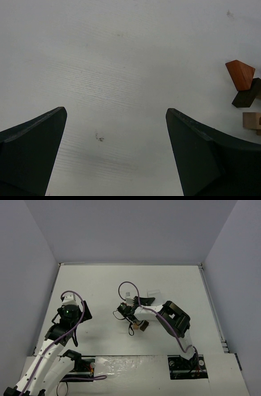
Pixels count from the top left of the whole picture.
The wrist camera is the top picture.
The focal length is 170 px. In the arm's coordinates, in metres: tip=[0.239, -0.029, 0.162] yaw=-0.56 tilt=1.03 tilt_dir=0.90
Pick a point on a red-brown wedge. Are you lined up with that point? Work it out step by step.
Red-brown wedge: at (240, 73)
Where the gripper would land if it went straight down: (104, 113)
Gap right in the picture ≈ 0.244 m
Gap up in the picture ≈ 0.073 m
Picture right, in the arm's axes = (cos(yaw), sin(yaw)) = (cos(-0.56), sin(-0.56)) = (0.847, -0.531)
Picture up, in the arm's axes = (-sin(yaw), cos(yaw)) = (0.531, 0.847)
Move = gap right × picture right + gap up × picture up = 0.244 × (0.847, -0.531) + 0.073 × (0.531, 0.847) = (0.245, -0.068) m
Goal = tip + move = (0.239, -0.029) + (0.245, -0.068) = (0.484, -0.097) m
Distance to move = √(0.245² + (-0.068)²) = 0.254 m
Lined up (within 0.02 m)? 0.254 ≥ 0.02, so no
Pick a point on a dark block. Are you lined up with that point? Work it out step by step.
Dark block: at (247, 94)
Where the gripper would land if it went straight down: (104, 113)
Gap right in the picture ≈ 0.255 m
Gap up in the picture ≈ 0.034 m
Picture right, in the arm's axes = (cos(yaw), sin(yaw)) = (cos(-0.56), sin(-0.56)) = (0.847, -0.531)
Picture up, in the arm's axes = (-sin(yaw), cos(yaw)) = (0.531, 0.847)
Move = gap right × picture right + gap up × picture up = 0.255 × (0.847, -0.531) + 0.034 × (0.531, 0.847) = (0.234, -0.107) m
Goal = tip + move = (0.239, -0.029) + (0.234, -0.107) = (0.473, -0.136) m
Distance to move = √(0.234² + (-0.107)²) = 0.257 m
Lined up (within 0.02 m)? 0.257 ≥ 0.02, so no
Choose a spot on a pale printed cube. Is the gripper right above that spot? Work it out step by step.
Pale printed cube: at (255, 120)
Where the gripper would land if it went straight down: (104, 113)
Gap right in the picture ≈ 0.267 m
Gap up in the picture ≈ -0.012 m
Picture right, in the arm's axes = (cos(yaw), sin(yaw)) = (cos(-0.56), sin(-0.56)) = (0.847, -0.531)
Picture up, in the arm's axes = (-sin(yaw), cos(yaw)) = (0.531, 0.847)
Move = gap right × picture right + gap up × picture up = 0.267 × (0.847, -0.531) + (-0.012) × (0.531, 0.847) = (0.220, -0.152) m
Goal = tip + move = (0.239, -0.029) + (0.220, -0.152) = (0.459, -0.181) m
Distance to move = √(0.220² + (-0.152)²) = 0.267 m
Lined up (within 0.02 m)? 0.267 ≥ 0.02, so no
